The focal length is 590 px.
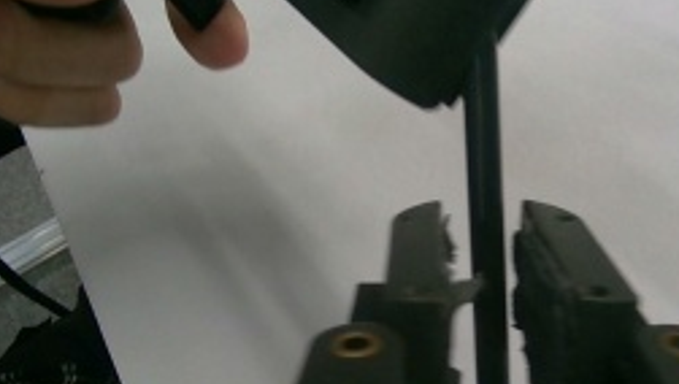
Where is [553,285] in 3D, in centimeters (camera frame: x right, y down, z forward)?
(2.9, 1.3, 7.7)

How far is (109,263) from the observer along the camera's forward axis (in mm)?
254

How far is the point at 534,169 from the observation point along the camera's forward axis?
9.06 inches

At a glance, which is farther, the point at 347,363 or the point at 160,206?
the point at 160,206

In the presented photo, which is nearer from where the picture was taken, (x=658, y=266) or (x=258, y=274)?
(x=658, y=266)

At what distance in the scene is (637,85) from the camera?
0.806 feet

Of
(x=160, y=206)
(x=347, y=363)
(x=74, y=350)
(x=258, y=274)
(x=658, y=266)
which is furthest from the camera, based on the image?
(x=74, y=350)

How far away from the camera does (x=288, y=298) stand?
22.0cm

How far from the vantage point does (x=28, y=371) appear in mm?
334

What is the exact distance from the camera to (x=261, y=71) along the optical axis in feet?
1.043

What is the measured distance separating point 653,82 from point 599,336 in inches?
8.48

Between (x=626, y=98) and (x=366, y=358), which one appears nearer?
(x=366, y=358)

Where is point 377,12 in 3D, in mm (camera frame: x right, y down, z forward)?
(6, -28, 94)

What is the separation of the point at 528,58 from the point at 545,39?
1.7cm

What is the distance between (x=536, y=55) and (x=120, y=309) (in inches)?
8.38

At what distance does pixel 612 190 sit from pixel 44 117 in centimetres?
18.9

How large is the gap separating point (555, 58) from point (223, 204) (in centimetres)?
16.6

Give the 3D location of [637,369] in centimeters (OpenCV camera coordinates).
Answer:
(3.5, 2.1, 6.3)

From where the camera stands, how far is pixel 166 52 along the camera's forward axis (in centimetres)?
35.0

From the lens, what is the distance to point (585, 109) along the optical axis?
0.244m

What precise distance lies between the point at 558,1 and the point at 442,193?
139 millimetres

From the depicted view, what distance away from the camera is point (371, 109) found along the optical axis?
277 millimetres

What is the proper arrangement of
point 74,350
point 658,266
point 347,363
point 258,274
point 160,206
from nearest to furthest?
point 347,363 → point 658,266 → point 258,274 → point 160,206 → point 74,350
